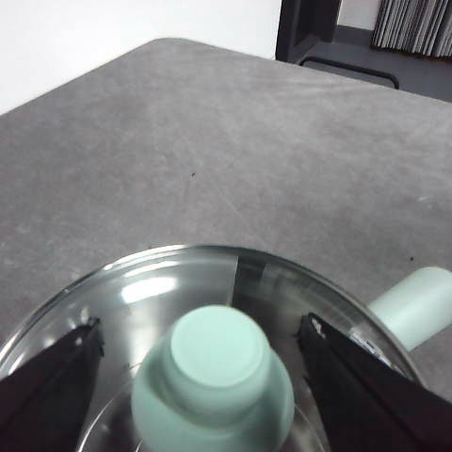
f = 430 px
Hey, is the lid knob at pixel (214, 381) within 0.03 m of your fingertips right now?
yes

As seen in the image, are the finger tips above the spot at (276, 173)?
no

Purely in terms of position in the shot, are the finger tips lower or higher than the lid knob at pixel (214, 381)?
higher

